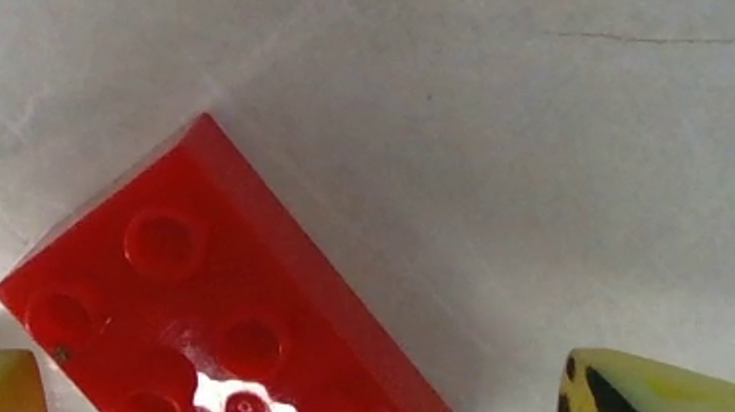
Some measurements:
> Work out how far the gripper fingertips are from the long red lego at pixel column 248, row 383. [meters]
0.007 m.
